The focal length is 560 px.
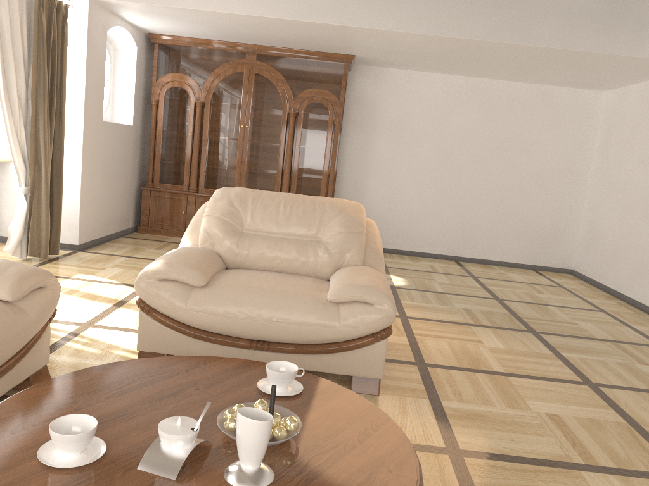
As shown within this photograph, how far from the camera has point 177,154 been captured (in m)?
6.61

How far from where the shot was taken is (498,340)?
397cm

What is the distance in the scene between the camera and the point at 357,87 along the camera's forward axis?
6972 millimetres

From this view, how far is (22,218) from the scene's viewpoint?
4.62 m

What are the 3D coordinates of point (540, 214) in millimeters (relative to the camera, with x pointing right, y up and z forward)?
(2738, 366, 7132)

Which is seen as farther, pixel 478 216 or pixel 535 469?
pixel 478 216

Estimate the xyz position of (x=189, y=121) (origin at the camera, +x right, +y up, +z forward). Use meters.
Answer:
(-1.58, 1.41, 6.55)

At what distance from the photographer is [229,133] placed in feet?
21.5

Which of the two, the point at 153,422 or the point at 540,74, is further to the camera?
the point at 540,74

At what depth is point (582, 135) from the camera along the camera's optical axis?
22.9 feet

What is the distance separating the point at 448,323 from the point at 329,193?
2.76 metres

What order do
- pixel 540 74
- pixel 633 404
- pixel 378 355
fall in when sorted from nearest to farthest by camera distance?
pixel 378 355 → pixel 633 404 → pixel 540 74

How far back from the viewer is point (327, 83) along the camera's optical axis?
644 cm

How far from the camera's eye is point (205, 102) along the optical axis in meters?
6.50

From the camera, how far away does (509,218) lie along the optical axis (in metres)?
7.15

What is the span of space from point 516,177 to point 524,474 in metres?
5.41

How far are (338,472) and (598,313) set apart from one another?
4529 mm

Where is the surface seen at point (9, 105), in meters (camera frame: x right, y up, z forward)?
(-2.40, 1.05, 4.28)

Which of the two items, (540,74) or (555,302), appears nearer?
(555,302)

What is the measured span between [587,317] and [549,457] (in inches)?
115

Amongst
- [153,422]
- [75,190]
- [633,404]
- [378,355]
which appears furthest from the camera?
[75,190]

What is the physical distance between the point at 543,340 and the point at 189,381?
3.09 meters

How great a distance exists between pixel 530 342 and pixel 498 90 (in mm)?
3948
